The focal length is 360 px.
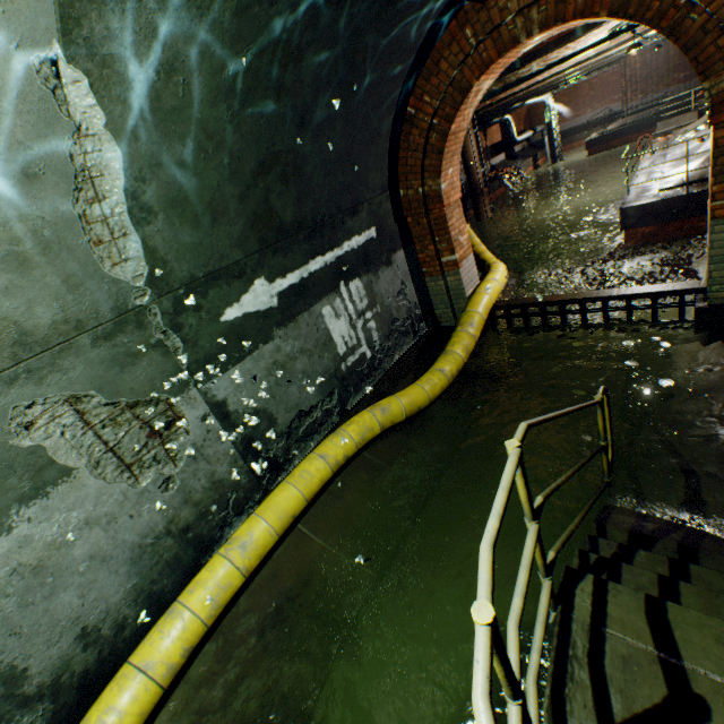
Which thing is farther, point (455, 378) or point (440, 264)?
point (440, 264)

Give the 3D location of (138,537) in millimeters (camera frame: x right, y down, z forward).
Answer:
(-2008, 1581, 3254)

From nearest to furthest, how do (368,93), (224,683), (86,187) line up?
1. (86,187)
2. (224,683)
3. (368,93)

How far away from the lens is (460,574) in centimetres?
344

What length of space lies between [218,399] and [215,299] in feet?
3.49

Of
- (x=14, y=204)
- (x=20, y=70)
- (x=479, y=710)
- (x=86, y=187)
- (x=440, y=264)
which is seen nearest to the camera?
(x=479, y=710)

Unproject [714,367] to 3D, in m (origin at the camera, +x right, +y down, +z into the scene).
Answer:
(4.06, 0.06, 4.17)

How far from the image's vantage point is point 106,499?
307cm

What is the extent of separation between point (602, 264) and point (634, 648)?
75.3 ft

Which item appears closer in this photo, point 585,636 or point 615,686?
point 615,686

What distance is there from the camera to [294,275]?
454 centimetres

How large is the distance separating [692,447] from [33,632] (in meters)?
5.73

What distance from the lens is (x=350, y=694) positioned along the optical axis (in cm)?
294

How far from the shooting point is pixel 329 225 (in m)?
4.90

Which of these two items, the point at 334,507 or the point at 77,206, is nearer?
the point at 77,206

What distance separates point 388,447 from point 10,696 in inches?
155

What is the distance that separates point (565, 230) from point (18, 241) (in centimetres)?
3374

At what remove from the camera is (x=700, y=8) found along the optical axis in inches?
136

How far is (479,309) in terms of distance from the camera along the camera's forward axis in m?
6.20

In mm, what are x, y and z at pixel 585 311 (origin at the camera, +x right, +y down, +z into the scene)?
(3619, -815, 5863)

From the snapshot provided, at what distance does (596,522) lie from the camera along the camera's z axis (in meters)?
2.92

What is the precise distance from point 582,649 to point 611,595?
355 mm

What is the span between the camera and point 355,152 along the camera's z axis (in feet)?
15.9
